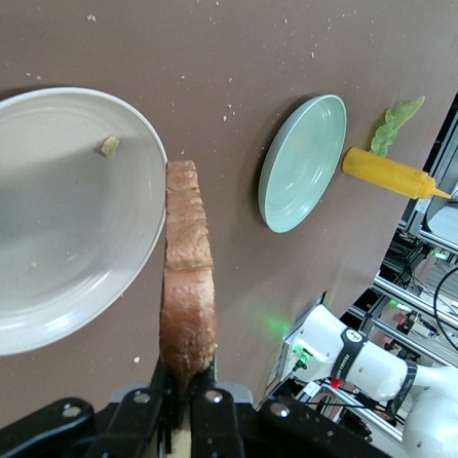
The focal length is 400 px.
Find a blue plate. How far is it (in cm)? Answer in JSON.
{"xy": [303, 155], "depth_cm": 56.8}
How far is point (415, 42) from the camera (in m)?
0.752
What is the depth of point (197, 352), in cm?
12.9
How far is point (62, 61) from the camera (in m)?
0.253
